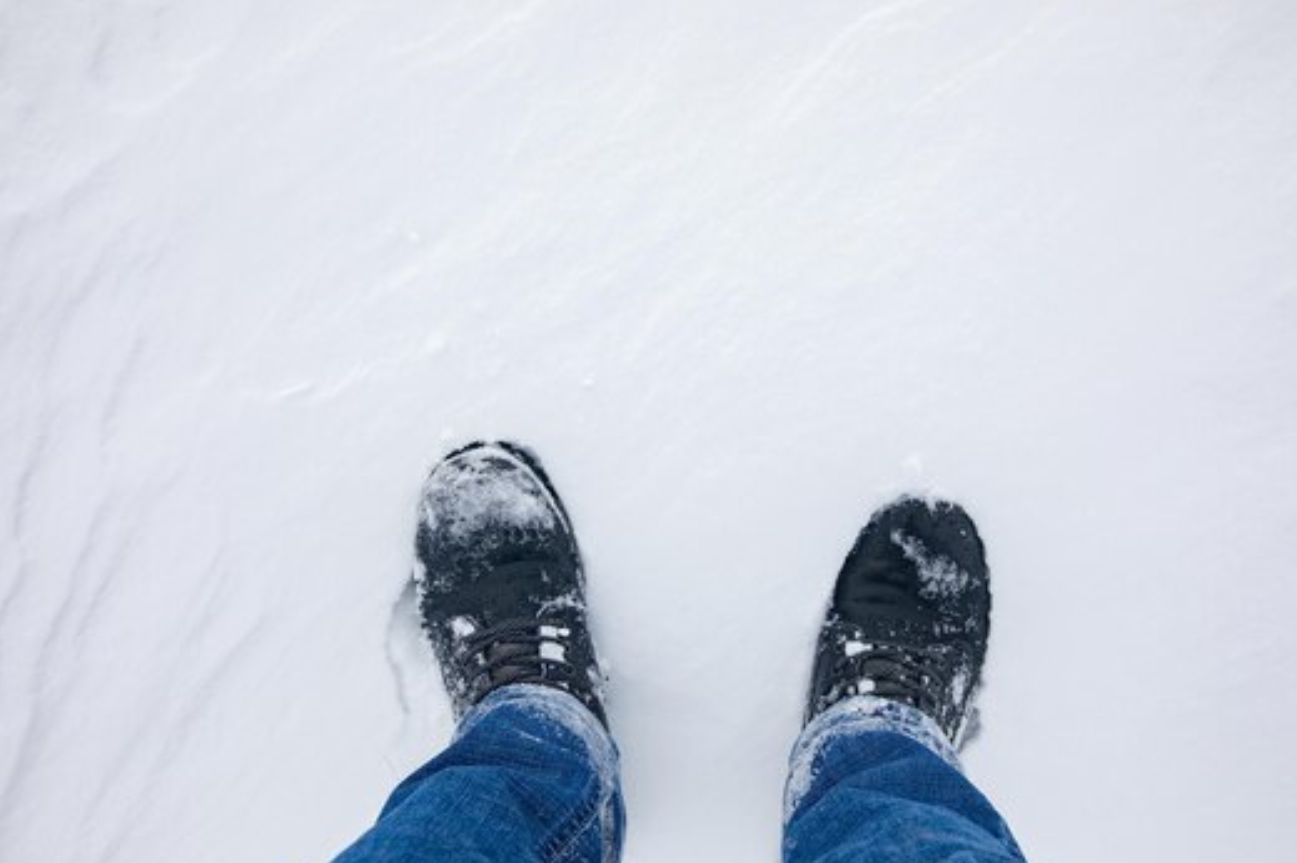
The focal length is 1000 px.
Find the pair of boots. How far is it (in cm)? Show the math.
Position in the image: (544, 597)
Edge pixels: (415, 567), (983, 627)
Apparent span = √((983 − 415)² + (627 − 567)²) = 571 px
Real span ≈ 34.8 cm
Depth = focal length × real span / apparent span = 1000 × 34.8 / 571 = 60.9 cm
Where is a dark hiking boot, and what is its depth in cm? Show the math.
Position in the image: (502, 579)
Edge pixels: (467, 447), (532, 684)
Apparent span = √((532 − 467)² + (684 − 447)²) = 246 px
Real span ≈ 14.9 cm
Depth = focal length × real span / apparent span = 1000 × 14.9 / 246 = 60.6 cm
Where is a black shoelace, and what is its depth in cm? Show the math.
Position in the image: (515, 654)
Edge pixels: (457, 657), (567, 652)
Apparent span = √((567 − 457)² + (657 − 652)²) = 110 px
Real span ≈ 6.6 cm
Depth = focal length × real span / apparent span = 1000 × 6.6 / 110 = 60.0 cm
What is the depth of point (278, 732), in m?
0.63
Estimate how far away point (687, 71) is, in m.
0.57
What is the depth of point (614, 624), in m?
0.62
